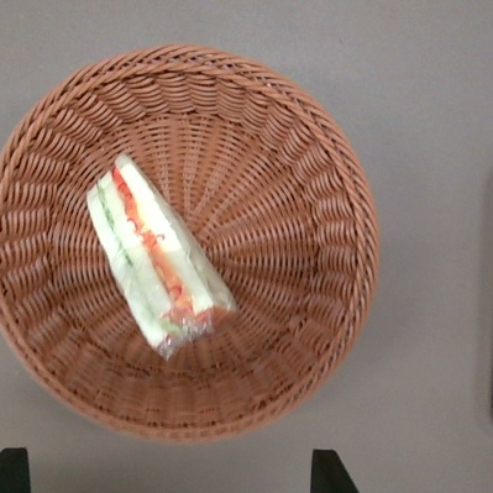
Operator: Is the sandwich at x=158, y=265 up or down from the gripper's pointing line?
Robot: up
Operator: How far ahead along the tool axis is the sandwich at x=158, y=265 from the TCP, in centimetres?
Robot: 14.9 cm
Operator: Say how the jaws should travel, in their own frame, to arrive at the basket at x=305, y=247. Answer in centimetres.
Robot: right by 9.2 cm, then up by 5.8 cm, then forward by 23.9 cm
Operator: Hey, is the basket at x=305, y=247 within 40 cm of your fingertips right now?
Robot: yes
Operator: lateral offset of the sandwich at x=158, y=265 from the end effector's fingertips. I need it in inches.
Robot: left by 0.7 in
